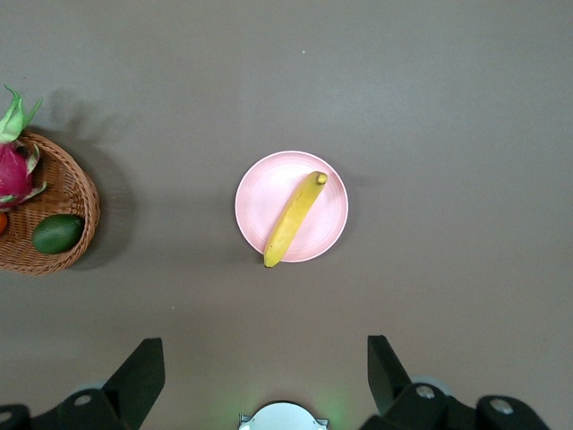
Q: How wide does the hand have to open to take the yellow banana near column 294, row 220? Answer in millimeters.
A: Around 36 mm across.
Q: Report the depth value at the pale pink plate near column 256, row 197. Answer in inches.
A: Close to 24.5 in.
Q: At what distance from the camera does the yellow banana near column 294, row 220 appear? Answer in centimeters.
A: 58.0 cm, roughly.
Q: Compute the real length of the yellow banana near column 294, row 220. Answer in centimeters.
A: I'd put the yellow banana near column 294, row 220 at 18.5 cm.
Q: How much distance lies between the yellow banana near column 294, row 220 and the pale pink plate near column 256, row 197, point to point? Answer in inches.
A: The distance is about 3.5 in.
